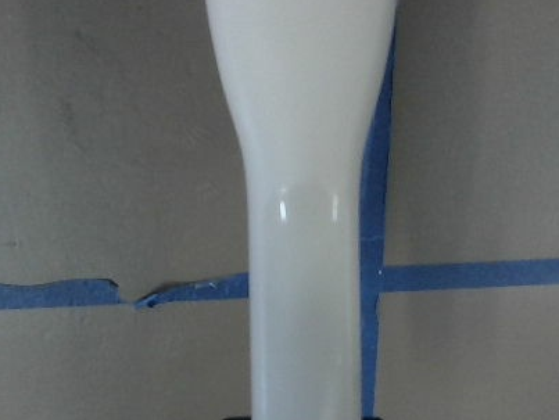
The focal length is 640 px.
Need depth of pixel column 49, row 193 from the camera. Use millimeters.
roughly 199 mm

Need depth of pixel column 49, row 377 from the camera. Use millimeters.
roughly 222 mm

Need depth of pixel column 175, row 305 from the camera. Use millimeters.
roughly 217 mm

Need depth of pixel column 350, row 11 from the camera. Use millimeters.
roughly 138 mm

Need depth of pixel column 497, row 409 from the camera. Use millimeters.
roughly 244 mm

